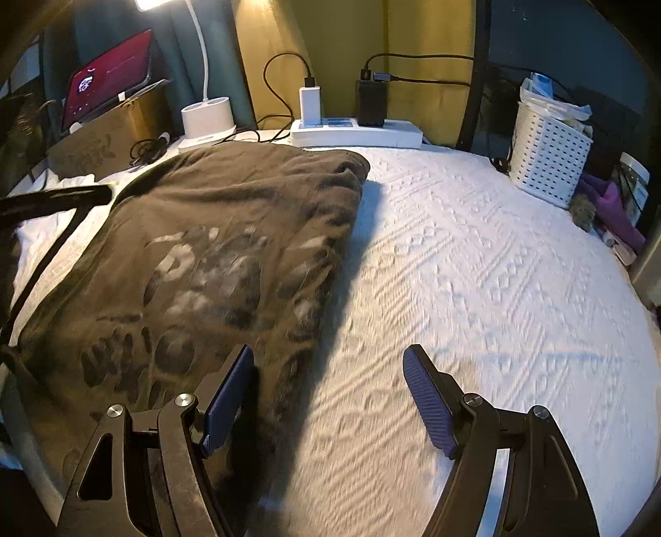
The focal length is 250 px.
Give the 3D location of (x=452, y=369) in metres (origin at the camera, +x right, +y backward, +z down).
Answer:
(0.065, -0.119, 0.045)

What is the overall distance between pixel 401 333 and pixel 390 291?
29 millimetres

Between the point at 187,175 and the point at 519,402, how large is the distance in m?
0.31

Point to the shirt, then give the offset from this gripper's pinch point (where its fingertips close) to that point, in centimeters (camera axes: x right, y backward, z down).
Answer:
(231,231), offset (-6.6, -3.2, -7.1)

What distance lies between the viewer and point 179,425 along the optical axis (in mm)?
58

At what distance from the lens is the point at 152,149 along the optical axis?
33.0 cm

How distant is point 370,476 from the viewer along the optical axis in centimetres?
8.8

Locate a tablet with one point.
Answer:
[110,79]

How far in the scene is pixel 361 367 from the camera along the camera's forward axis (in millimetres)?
123

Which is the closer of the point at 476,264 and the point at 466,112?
the point at 476,264

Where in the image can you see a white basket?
(550, 161)

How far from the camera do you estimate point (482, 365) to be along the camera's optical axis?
0.387ft

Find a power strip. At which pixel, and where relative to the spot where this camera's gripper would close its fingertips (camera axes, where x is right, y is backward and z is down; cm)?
[355,132], offset (3.5, -16.7, -23.7)

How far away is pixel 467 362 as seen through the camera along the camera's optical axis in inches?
4.74

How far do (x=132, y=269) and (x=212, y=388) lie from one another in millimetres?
126

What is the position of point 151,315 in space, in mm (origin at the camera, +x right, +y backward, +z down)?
(-106, -125, 19)

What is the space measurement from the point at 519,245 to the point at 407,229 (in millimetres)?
108

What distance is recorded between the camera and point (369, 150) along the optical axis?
30.0cm

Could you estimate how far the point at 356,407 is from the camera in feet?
0.36

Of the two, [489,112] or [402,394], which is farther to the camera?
[489,112]

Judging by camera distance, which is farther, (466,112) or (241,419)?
(466,112)
